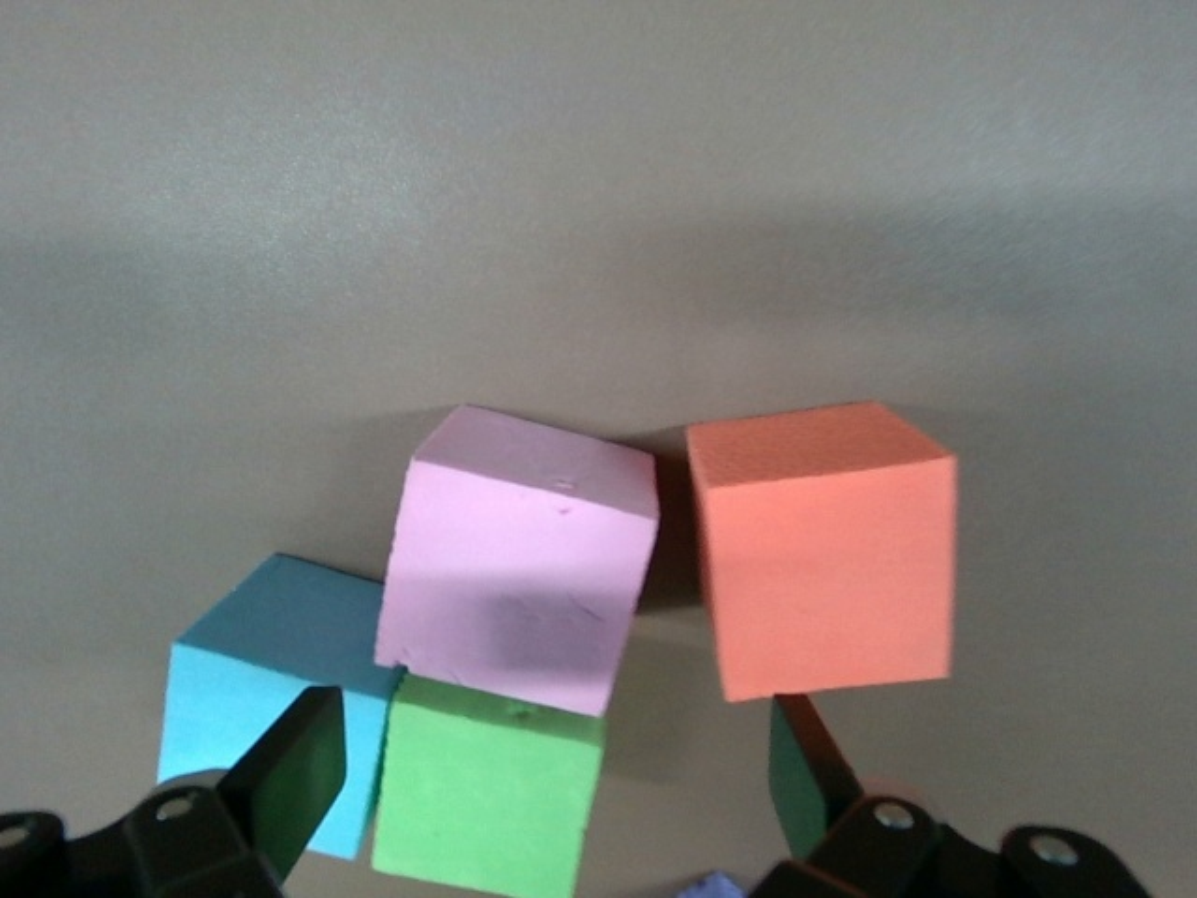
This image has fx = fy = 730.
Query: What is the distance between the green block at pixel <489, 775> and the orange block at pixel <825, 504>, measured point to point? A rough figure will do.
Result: 5 inches
